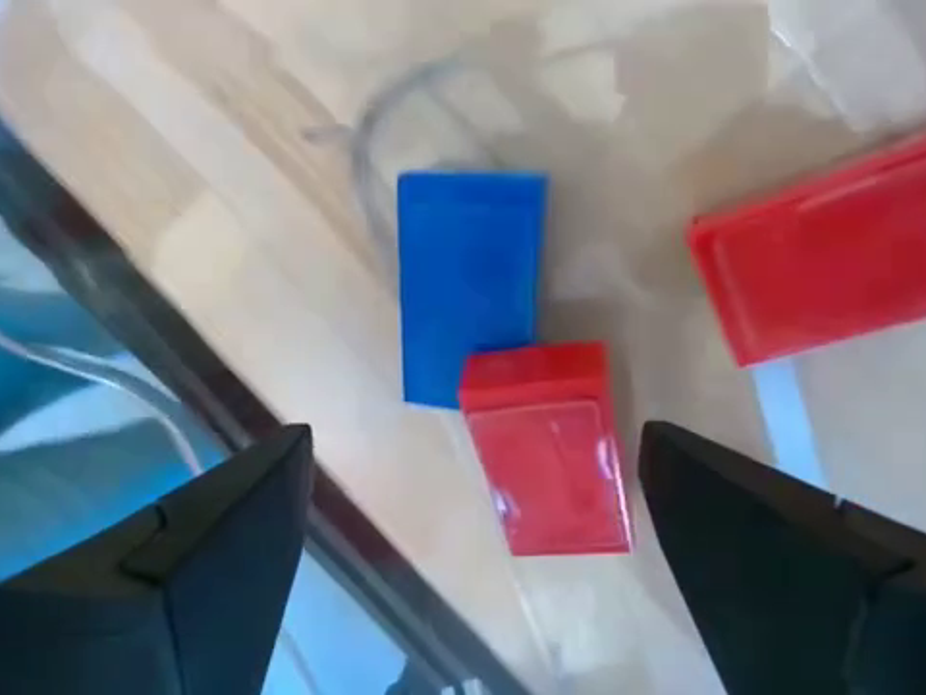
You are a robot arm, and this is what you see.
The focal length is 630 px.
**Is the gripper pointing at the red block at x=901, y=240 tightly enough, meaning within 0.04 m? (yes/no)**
no

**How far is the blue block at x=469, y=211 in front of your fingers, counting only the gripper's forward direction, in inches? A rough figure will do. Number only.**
2

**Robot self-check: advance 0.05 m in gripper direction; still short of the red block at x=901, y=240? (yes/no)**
no

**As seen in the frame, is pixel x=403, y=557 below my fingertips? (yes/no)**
yes

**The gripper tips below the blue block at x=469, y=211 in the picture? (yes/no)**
yes

